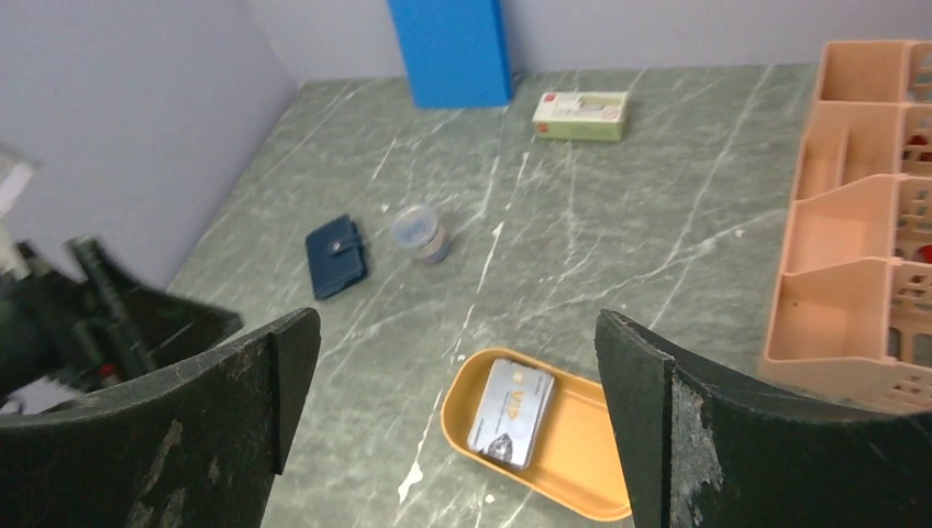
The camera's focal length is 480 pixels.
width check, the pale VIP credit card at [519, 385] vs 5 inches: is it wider No
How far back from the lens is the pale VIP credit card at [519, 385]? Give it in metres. 0.448 metres
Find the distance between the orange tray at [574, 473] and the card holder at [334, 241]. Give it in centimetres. 40.7 centimetres
